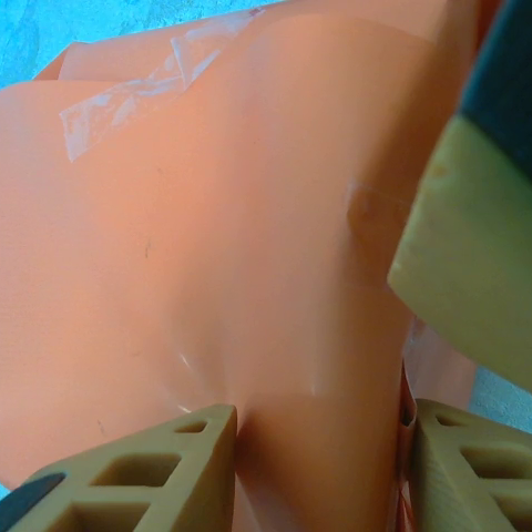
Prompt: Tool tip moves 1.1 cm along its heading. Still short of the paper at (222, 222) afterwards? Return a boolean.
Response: true

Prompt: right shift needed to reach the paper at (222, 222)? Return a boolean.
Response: false

